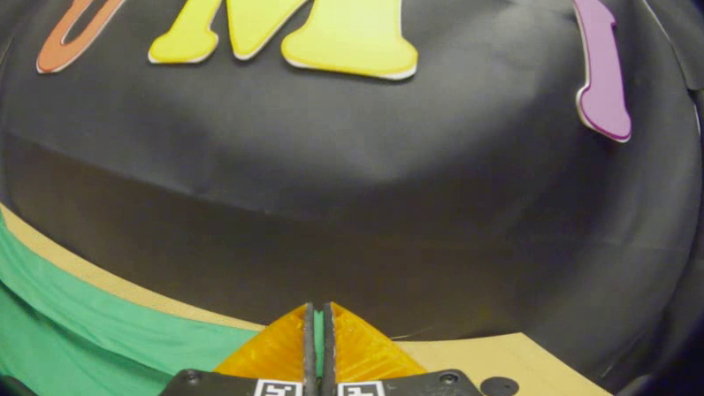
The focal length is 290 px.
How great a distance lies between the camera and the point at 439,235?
27.6cm

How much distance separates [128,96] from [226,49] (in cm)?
14.6

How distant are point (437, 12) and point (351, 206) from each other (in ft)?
0.895

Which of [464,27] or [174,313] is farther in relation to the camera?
[174,313]

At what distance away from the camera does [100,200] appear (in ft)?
0.830

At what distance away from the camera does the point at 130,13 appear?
24.9 centimetres

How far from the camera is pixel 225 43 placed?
0.252 m

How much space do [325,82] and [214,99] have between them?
117 millimetres

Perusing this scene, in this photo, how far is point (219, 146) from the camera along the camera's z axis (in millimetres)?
251

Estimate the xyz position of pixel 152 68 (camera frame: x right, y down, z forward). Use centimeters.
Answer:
(-24.3, -17.9, 24.8)

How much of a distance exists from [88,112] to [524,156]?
554 millimetres

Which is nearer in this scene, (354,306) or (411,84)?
(411,84)

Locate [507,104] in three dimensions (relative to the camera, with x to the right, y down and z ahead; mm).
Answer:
(167, -107, 251)

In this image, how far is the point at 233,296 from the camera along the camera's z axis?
29.4cm

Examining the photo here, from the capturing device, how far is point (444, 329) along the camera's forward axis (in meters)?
0.326

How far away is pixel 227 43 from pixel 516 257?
1.438ft

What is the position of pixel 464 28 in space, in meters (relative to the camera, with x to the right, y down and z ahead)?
(0.137, -0.216, 0.251)

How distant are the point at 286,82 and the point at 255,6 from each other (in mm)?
140

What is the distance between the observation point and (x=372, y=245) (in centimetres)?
27.6

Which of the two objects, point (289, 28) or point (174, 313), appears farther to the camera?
point (174, 313)

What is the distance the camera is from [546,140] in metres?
0.255
